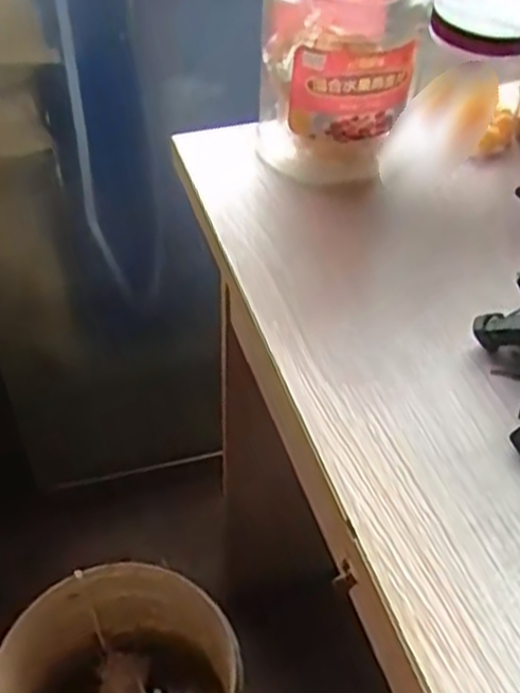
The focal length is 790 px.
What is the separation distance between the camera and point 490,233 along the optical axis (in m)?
0.57

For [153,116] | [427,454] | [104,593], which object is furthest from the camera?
[153,116]

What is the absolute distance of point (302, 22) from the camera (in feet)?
1.82

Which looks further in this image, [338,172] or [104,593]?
[104,593]

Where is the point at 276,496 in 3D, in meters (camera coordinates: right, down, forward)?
(0.024, 0.209, 1.100)

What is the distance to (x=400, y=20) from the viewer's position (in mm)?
528

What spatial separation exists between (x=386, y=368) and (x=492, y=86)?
285 mm

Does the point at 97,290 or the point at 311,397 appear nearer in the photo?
the point at 311,397

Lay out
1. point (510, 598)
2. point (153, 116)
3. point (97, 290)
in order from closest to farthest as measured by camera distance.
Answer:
point (510, 598) → point (153, 116) → point (97, 290)

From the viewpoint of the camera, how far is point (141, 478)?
1.22m

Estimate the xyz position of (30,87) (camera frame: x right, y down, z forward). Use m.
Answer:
(-0.304, -0.344, 1.061)

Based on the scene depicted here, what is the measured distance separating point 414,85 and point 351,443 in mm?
311

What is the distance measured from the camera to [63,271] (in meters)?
1.51

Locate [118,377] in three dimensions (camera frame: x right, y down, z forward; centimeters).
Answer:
(-24.3, 5.4, 137.2)

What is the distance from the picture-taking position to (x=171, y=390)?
4.492 feet

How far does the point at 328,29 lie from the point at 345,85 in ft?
0.22

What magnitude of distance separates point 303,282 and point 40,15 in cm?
61.1

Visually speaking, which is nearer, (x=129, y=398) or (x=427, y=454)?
(x=427, y=454)

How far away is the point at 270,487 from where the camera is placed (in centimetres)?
110.0

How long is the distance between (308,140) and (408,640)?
1.167 feet

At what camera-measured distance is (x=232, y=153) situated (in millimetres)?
608

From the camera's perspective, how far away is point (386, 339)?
1.646 ft

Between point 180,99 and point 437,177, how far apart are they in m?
0.75
